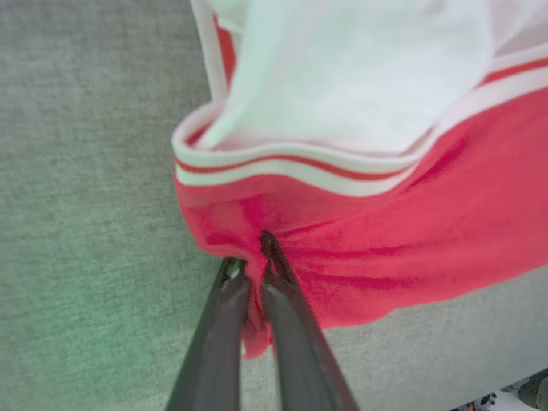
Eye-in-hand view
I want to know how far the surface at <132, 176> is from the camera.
The surface at <132, 176> sits about 7.7cm away.

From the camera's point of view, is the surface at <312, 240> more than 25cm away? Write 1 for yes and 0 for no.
0

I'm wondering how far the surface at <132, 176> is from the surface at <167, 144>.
Around 1.3cm, point to point.

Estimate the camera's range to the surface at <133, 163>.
Depth: 7.6cm.

